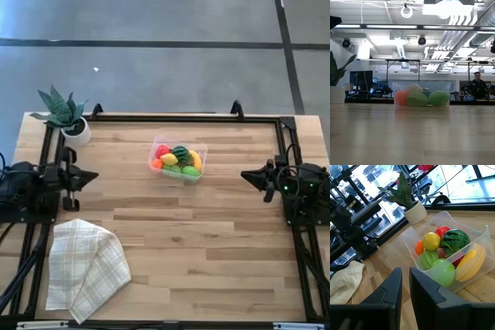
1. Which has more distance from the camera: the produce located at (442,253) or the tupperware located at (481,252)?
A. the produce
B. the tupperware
A.
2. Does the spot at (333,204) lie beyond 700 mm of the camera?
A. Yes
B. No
B.
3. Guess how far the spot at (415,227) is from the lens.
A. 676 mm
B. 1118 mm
A.
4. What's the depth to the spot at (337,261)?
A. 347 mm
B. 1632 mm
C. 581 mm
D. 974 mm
D.
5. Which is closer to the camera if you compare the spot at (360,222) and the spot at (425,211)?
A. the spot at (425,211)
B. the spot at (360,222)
A.
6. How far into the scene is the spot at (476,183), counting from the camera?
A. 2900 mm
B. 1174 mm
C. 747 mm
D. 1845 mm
A.
